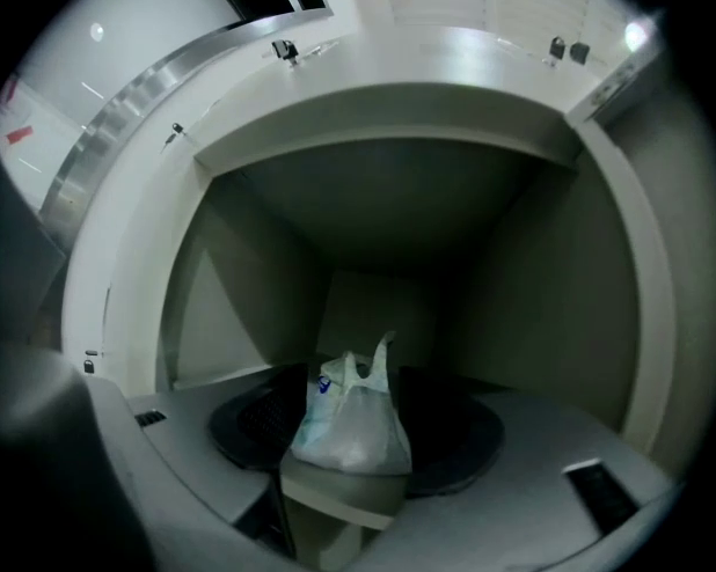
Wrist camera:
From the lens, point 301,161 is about one hundred two millimetres away.
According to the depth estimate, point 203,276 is one hundred forty-four millimetres from the camera.
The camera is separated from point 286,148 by eighty-seven millimetres.
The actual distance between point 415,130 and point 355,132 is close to thirty-one millimetres.
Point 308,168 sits one hundred eight millimetres from the camera.
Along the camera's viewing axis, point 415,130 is sixty-six millimetres out.
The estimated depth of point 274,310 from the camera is two hundred sixty-six millimetres.
